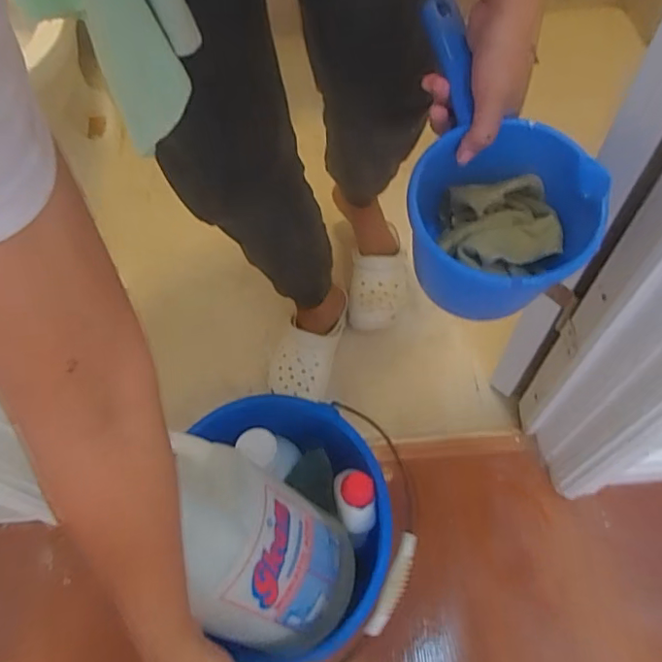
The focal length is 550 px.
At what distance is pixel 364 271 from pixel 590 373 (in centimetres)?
44.5

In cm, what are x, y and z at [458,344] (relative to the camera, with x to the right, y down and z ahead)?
(22.1, 2.3, 94.5)

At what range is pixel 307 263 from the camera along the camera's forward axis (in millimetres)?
730

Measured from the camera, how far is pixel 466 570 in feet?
2.377

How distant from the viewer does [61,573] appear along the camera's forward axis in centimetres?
77.4

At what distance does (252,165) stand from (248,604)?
1.395ft

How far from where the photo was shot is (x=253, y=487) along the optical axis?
48.1 centimetres

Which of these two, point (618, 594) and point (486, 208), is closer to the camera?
point (486, 208)

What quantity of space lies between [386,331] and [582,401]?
377mm

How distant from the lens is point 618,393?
0.545m

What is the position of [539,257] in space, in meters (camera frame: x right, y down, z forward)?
(0.171, -0.060, 0.448)

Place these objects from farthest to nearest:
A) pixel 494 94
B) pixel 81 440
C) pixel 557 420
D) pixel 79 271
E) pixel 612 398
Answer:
pixel 557 420
pixel 612 398
pixel 494 94
pixel 81 440
pixel 79 271

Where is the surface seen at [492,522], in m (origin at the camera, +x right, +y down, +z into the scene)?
(0.225, 0.267, 0.760)

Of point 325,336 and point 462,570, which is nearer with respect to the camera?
point 462,570

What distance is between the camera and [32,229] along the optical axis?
214 mm

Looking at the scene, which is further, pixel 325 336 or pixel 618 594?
pixel 325 336

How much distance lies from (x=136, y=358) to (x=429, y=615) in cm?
59.3

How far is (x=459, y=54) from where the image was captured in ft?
1.380

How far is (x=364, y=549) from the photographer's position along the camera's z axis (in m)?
0.575

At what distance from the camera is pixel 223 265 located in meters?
1.070

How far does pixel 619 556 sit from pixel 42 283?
2.630 ft

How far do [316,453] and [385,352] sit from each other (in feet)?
1.092

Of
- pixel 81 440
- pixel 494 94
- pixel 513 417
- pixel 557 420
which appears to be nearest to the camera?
pixel 81 440
